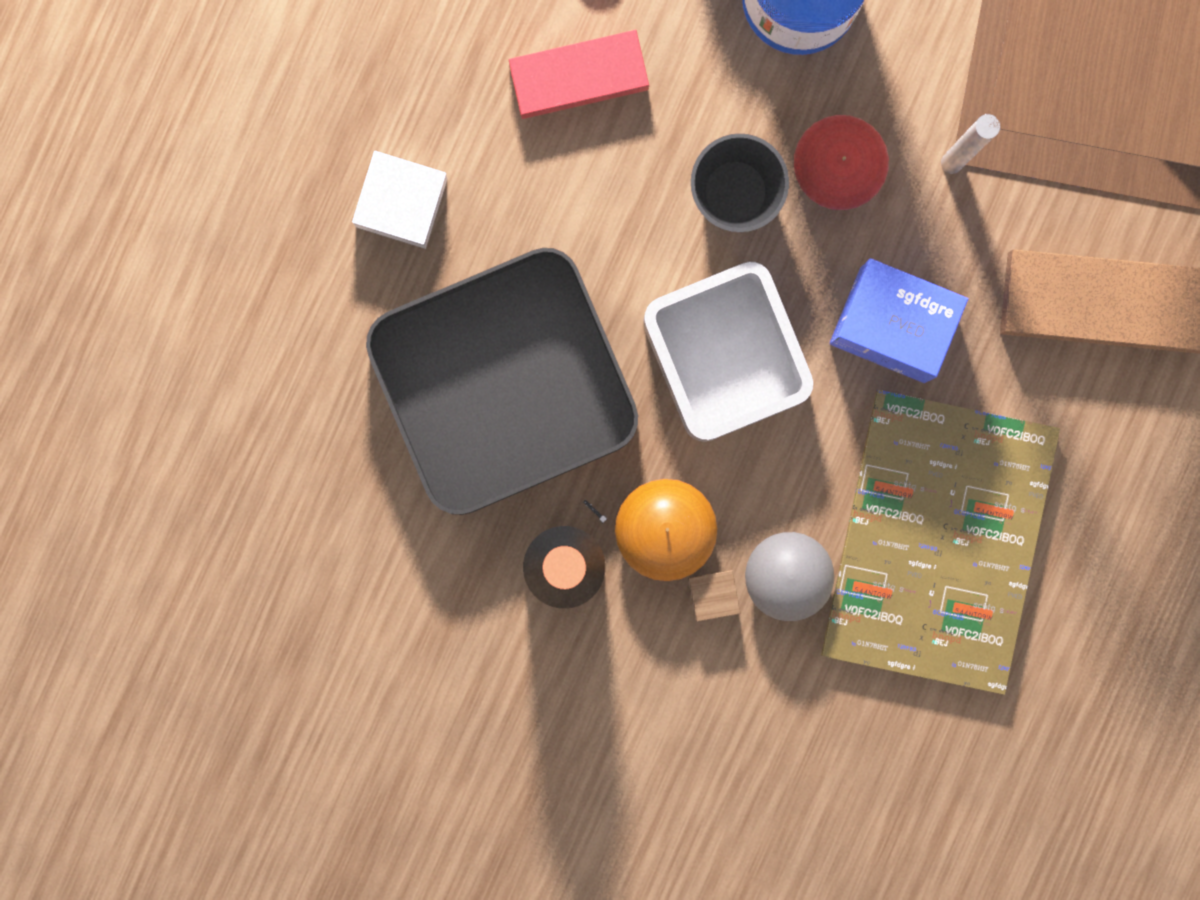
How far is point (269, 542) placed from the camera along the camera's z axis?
3725mm

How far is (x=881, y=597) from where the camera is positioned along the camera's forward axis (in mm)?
3708

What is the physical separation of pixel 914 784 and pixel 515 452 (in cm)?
39.1

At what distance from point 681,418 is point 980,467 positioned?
0.745ft

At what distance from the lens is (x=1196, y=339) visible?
3.691 meters

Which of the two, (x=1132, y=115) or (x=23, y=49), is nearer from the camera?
(x=1132, y=115)

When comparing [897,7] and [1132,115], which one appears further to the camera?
[897,7]

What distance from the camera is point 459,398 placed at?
3.726 m

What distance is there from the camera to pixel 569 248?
12.244 ft

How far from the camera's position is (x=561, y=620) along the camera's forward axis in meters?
3.726

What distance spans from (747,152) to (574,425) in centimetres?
24.4

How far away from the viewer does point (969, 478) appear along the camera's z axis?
3711mm

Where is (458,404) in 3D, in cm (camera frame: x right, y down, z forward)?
(-10.6, -3.4, 372.6)

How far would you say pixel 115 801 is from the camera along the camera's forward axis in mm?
3720

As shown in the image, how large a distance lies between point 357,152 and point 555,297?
0.185 meters

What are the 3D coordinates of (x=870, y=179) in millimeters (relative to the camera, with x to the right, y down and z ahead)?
(201, -201, 3678)

